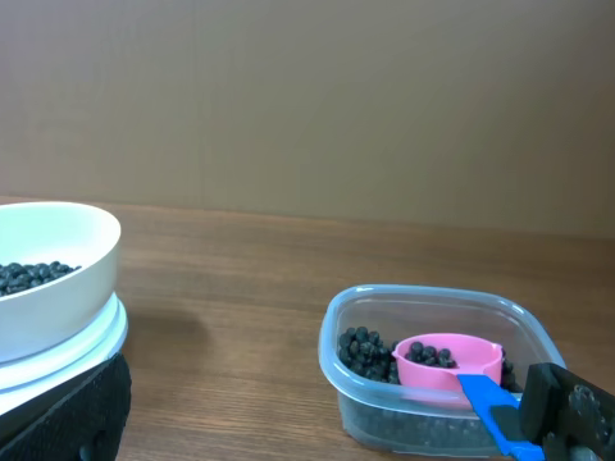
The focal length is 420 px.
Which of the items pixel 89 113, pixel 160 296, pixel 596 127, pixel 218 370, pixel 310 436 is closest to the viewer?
pixel 310 436

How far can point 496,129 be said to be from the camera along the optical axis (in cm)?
55.4

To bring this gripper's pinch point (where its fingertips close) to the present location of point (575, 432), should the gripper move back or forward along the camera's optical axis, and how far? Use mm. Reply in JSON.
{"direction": "back", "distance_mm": 19}

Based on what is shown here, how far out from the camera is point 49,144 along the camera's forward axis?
0.640 meters

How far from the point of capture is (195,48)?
55.6cm

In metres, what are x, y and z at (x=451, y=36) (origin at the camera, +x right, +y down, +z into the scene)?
(0.183, -0.246, 0.512)

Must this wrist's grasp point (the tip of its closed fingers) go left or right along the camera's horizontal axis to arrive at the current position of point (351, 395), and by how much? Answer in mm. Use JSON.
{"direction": "right", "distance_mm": 21}

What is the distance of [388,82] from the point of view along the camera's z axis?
54.4 centimetres

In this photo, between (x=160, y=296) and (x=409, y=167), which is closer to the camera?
(x=160, y=296)

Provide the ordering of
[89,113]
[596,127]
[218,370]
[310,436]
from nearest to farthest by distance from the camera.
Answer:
1. [310,436]
2. [218,370]
3. [596,127]
4. [89,113]

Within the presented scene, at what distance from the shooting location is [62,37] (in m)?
0.571

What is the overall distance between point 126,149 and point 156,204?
0.303ft

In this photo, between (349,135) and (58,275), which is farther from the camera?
(349,135)

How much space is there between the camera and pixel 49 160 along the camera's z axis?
65.3 centimetres

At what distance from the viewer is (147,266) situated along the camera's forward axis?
1.632 ft

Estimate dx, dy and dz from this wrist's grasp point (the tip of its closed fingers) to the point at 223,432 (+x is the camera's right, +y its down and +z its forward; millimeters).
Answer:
(-65, 109, 204)

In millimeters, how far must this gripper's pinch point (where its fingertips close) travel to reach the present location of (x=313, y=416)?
240

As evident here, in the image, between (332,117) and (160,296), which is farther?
(332,117)

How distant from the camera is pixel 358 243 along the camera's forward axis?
1.856ft

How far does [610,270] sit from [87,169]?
2.482 ft

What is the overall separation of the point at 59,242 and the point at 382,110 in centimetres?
41.0

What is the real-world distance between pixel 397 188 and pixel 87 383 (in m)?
0.561

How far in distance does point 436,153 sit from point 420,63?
0.403ft

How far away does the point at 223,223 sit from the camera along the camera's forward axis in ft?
2.010

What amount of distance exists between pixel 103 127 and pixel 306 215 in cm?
32.3

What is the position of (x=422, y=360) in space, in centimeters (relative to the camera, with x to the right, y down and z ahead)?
(8.8, 9.9, 31.2)

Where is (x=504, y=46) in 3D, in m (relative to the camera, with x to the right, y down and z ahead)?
(0.250, -0.234, 0.509)
